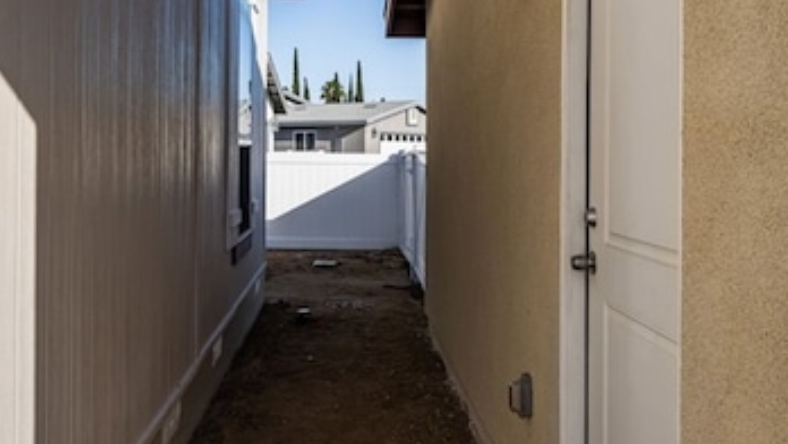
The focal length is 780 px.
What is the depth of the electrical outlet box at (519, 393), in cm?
327.1
